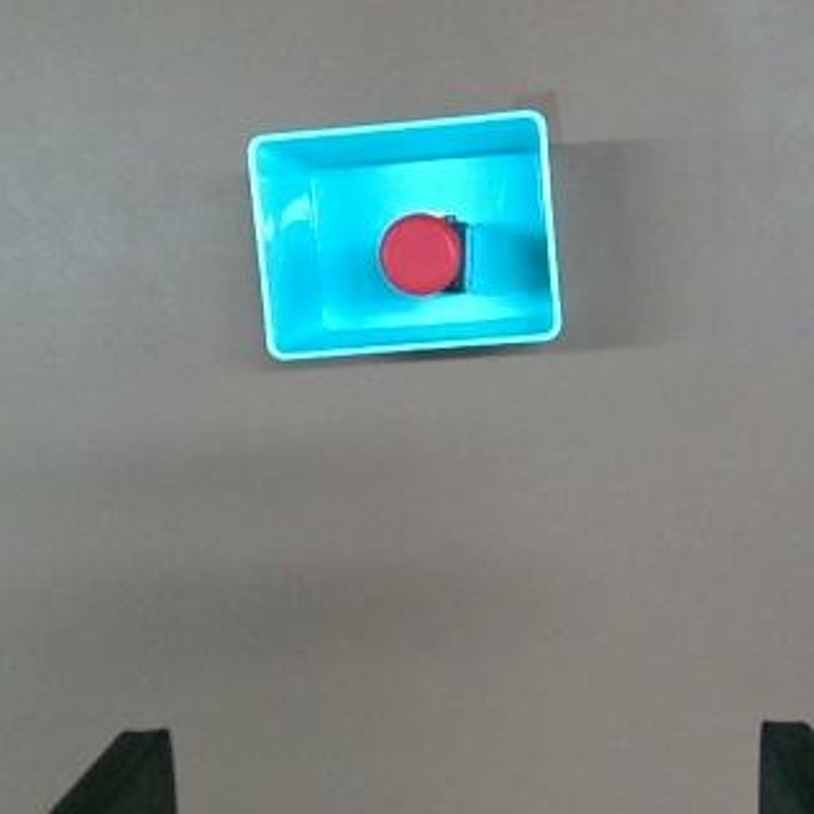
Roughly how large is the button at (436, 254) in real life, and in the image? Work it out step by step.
Real span ~ 4.1 cm
Edge pixels: (380, 254), (467, 254)
Span in pixels = 467 - 380 = 87 px
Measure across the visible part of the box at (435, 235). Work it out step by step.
Real span ~ 15.6 cm
Edge pixels: (258, 251), (554, 225)
Span in pixels = sqrt((554 - 258)**2 + (251 - 225)**2) = 297 px
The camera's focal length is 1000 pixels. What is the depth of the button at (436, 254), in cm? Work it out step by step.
Depth = focal length * real span / span in pixels = 1000 * 4.1 / 87 = 47.1 cm
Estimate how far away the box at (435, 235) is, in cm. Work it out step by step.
Depth = focal length * real span / span in pixels = 1000 * 15.6 / 297 = 52.5 cm
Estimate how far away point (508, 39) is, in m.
0.530
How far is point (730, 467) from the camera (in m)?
0.544
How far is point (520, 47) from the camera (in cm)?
53.0
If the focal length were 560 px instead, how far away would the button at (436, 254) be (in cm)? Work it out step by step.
Depth = focal length * real span / span in pixels = 560 * 4.1 / 87 = 26.4 cm
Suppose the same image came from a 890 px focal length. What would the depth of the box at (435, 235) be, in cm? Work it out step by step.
Depth = focal length * real span / span in pixels = 890 * 15.6 / 297 = 46.7 cm
